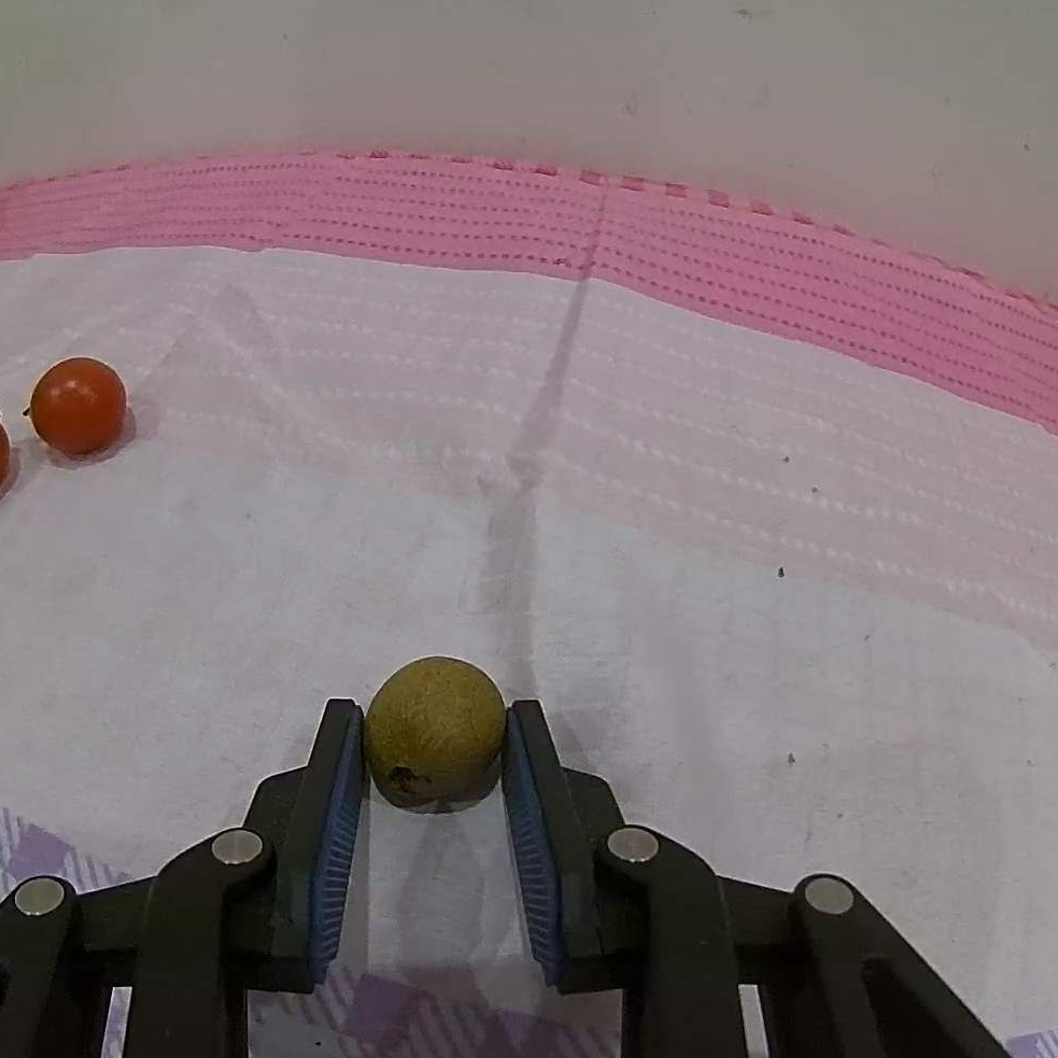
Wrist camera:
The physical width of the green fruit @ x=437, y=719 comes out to 2.4 centimeters.
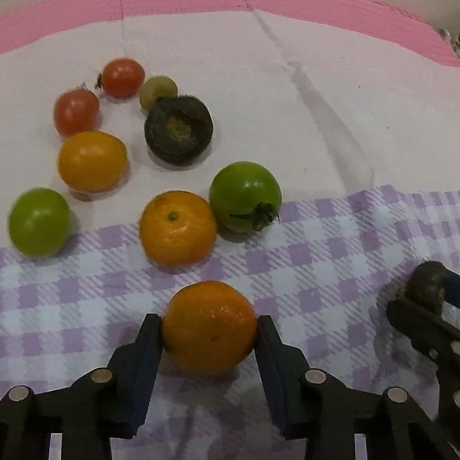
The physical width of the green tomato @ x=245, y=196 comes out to 3.4 centimeters.
